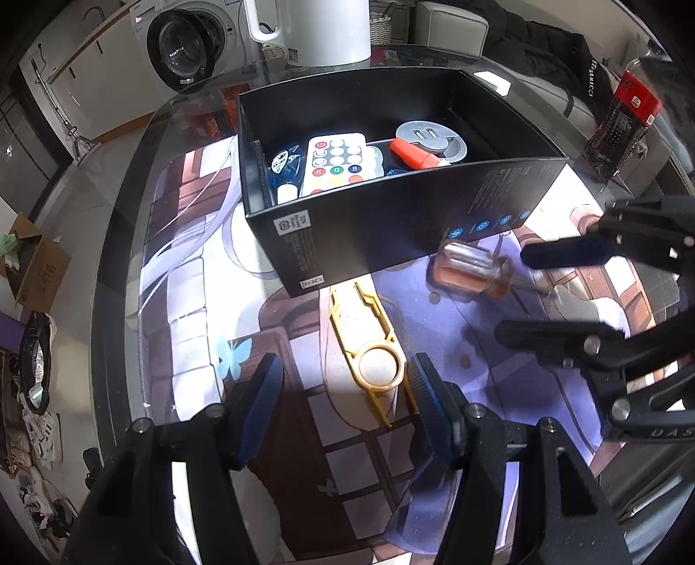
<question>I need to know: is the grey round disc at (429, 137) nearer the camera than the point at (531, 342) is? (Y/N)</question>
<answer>N</answer>
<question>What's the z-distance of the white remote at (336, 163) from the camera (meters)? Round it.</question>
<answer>about 0.16 m</answer>
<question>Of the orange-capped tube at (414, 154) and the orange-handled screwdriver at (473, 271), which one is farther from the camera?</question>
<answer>the orange-capped tube</answer>
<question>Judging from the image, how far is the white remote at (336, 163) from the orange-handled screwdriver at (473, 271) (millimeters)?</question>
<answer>about 105 mm</answer>
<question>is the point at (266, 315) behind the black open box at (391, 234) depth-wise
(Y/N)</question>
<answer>Y</answer>
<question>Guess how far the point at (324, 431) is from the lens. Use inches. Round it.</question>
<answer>about 5 in</answer>
